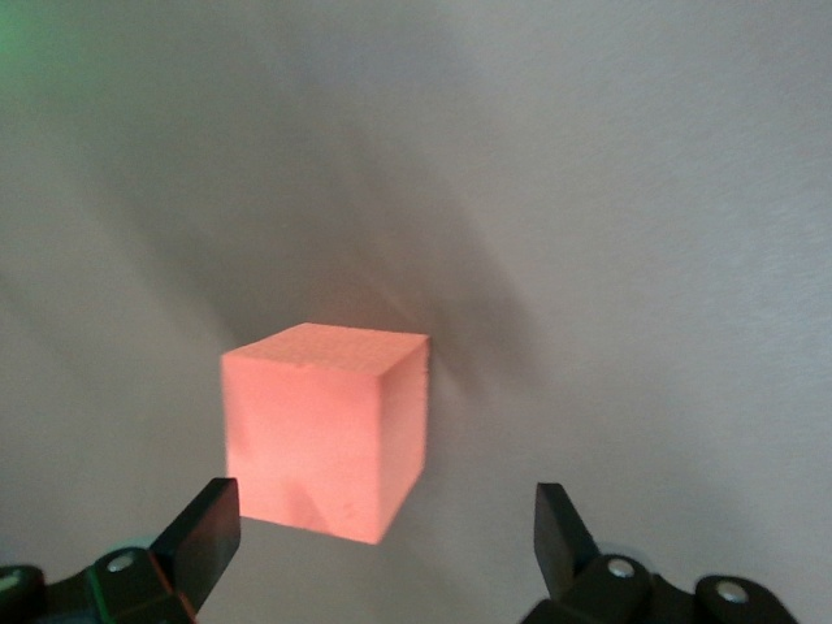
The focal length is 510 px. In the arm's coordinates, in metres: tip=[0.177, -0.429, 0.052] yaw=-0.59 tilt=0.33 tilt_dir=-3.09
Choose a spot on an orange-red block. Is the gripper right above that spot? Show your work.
Orange-red block: at (325, 399)
Where the gripper would land: (398, 487)
Error right in the picture ≈ -0.019 m
Error up in the picture ≈ 0.037 m
Picture right, in the arm's axes = (cos(yaw), sin(yaw)) = (cos(-0.59), sin(-0.59)) = (0.831, -0.556)
Picture up, in the arm's axes = (-sin(yaw), cos(yaw)) = (0.556, 0.831)
Move = error right × picture right + error up × picture up = -0.019 × (0.831, -0.556) + 0.037 × (0.556, 0.831) = (0.005, 0.041) m
New position = tip + move = (0.177, -0.429) + (0.005, 0.041) = (0.182, -0.388) m
Distance to move = √(0.005² + 0.041²) = 0.041 m
Lined up (within 0.02 m)? 0.041 ≥ 0.02, so no
